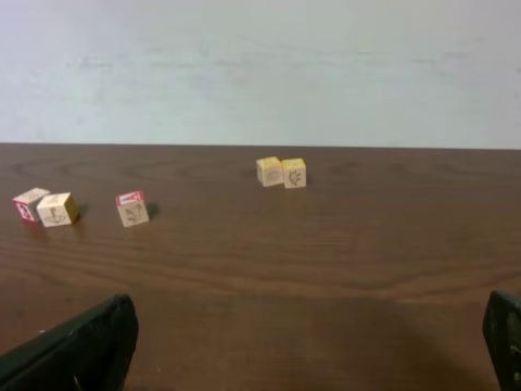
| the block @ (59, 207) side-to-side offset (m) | left: 0.29 |
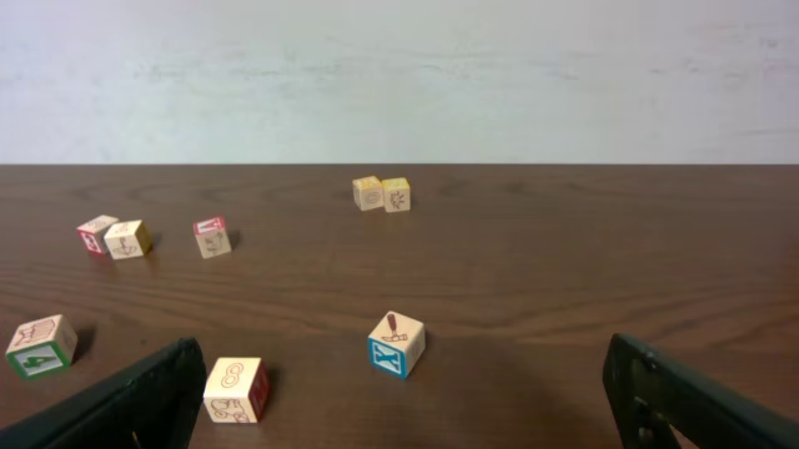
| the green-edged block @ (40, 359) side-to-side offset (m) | left: 0.26 |
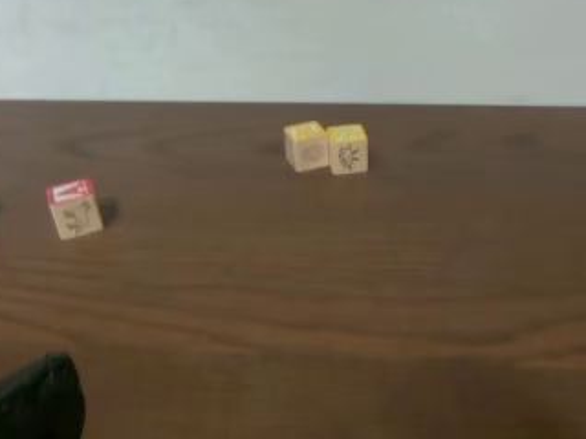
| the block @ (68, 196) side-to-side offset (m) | left: 0.21 |
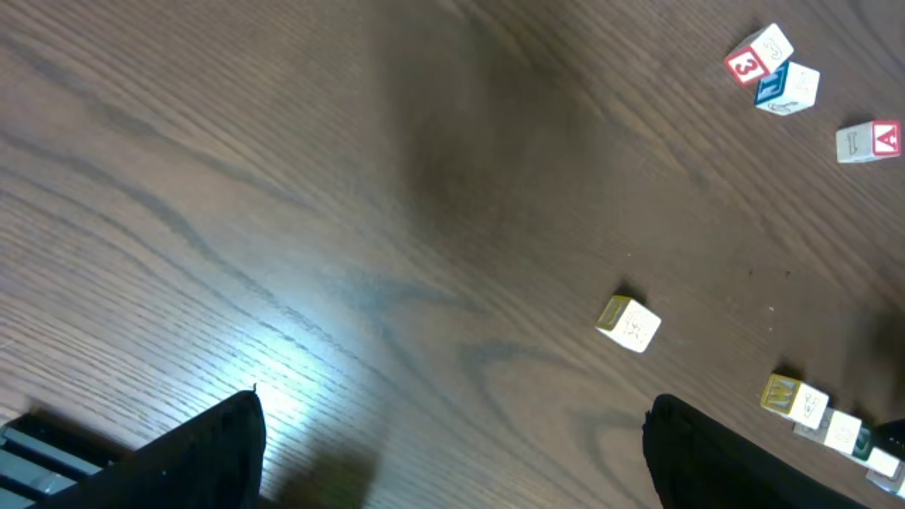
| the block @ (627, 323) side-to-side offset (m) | right: 0.13 |
